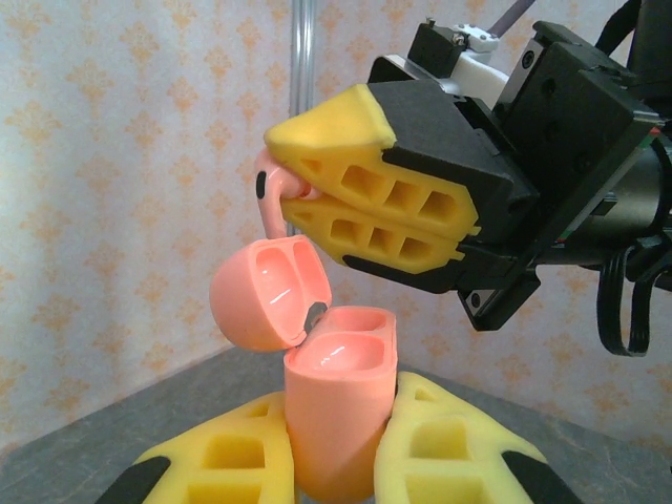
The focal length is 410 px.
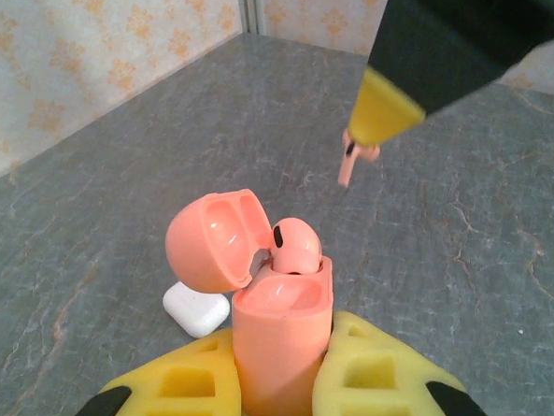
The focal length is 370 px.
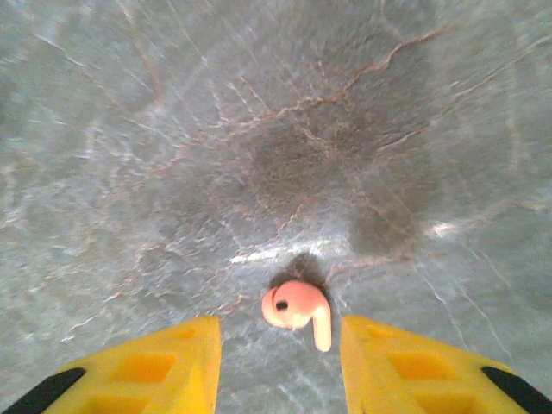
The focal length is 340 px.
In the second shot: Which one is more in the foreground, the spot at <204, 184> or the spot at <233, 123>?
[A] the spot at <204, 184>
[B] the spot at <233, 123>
[A]
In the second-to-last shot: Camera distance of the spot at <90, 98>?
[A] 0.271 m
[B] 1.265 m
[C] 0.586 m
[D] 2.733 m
[C]
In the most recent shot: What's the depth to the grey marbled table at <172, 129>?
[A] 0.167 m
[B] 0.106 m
[B]
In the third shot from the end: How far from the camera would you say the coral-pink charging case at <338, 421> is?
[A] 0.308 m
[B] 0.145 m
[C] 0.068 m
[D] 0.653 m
[C]
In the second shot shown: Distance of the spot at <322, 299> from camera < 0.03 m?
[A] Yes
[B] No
[B]
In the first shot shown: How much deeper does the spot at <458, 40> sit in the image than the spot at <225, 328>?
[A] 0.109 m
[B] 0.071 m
[A]
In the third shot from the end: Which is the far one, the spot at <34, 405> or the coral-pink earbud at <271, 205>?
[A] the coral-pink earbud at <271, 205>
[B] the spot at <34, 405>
[B]
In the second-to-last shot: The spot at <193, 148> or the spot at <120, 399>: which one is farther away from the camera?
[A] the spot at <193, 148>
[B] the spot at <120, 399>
[A]
